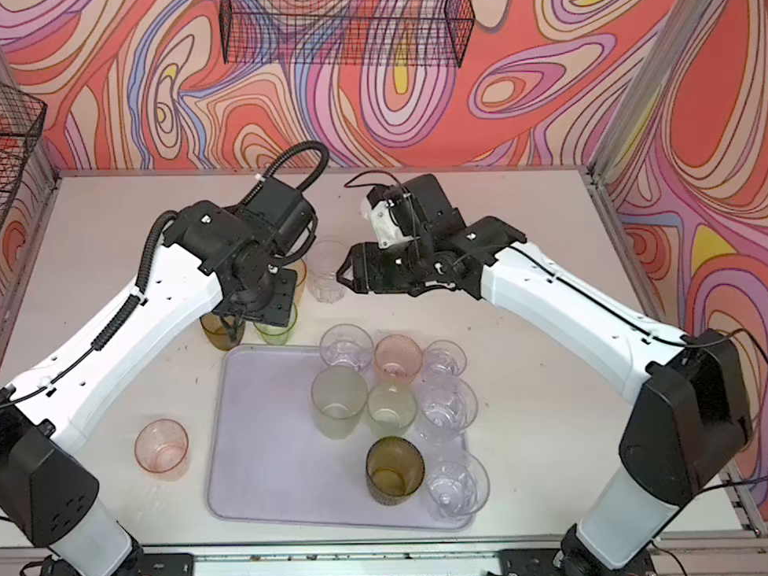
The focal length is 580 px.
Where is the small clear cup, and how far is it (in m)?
(442, 358), 0.898 m
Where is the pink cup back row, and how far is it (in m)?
(398, 357), 0.923 m
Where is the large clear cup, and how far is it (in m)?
(458, 481), 0.820 m
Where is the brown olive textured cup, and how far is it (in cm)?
(395, 468), 83.3 cm
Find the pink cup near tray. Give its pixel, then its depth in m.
(161, 446), 0.862 m
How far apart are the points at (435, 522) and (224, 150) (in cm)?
79.9
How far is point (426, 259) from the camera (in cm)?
65.4
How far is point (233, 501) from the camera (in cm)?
81.2
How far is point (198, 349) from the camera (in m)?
0.963
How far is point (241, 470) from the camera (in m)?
0.839
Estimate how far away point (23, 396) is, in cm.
43.1
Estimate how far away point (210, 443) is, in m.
0.869
